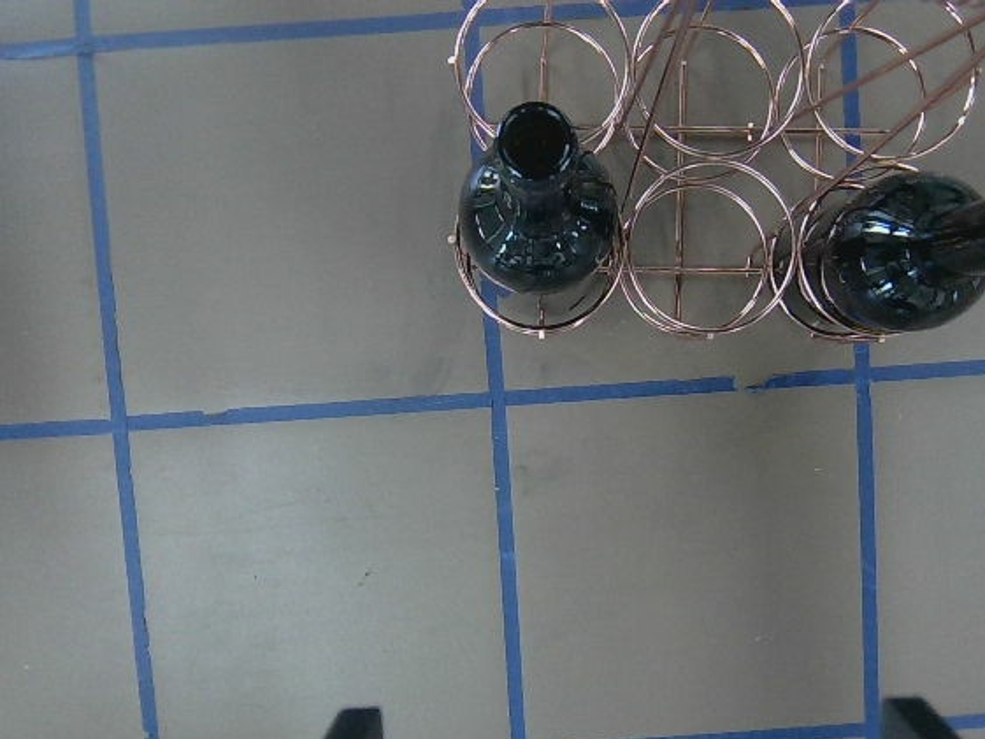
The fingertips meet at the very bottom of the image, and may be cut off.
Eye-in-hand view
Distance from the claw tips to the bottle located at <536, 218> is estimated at 21.7 cm.
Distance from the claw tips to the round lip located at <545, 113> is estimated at 19.1 cm.
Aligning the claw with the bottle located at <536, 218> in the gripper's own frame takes 2.4 cm left and 12.4 cm up.
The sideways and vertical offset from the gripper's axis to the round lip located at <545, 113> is 1.9 cm left and 14.9 cm up.
